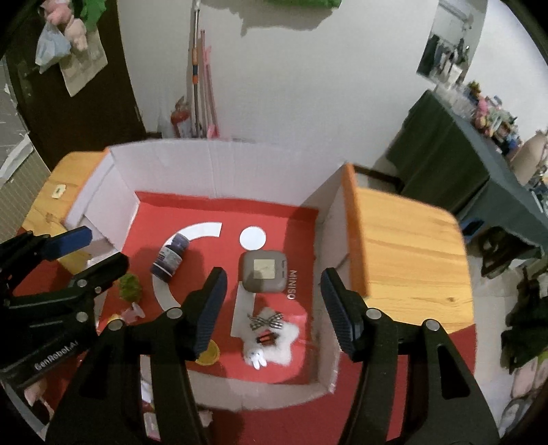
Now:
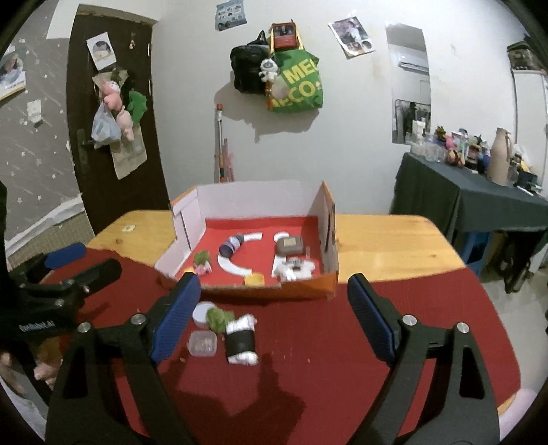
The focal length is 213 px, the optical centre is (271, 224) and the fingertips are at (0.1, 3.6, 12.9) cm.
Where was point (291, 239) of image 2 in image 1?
[267, 262]
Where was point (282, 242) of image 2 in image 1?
[252, 265]
